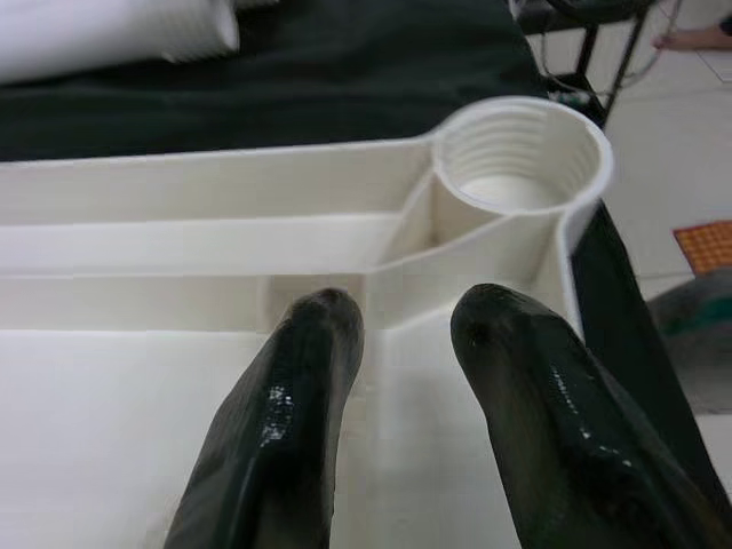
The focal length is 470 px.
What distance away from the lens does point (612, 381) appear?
64 millimetres

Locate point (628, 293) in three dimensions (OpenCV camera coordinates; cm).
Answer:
(9.7, 0.7, 17.4)

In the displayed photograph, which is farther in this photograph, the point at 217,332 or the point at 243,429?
the point at 217,332

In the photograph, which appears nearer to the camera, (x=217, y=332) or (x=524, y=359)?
(x=524, y=359)

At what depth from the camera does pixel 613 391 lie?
6.2cm

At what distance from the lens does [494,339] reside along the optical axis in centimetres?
7.8

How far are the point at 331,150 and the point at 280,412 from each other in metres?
0.136

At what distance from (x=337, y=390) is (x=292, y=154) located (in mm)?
129

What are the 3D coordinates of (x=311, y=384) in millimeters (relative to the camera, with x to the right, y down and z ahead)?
(-8, 15, 65)

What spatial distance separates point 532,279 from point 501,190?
0.148ft

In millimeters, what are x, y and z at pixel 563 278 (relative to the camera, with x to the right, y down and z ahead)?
(59, 1, 142)

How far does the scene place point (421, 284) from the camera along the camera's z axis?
0.150m

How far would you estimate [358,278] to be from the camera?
14.7cm

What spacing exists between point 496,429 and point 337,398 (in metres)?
0.029

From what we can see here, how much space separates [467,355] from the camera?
0.310ft

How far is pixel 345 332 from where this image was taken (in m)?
0.087

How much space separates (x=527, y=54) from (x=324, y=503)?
0.961 feet

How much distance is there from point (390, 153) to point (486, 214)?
0.157ft

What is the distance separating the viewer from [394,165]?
0.179 meters

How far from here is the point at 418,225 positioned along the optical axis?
0.572 ft
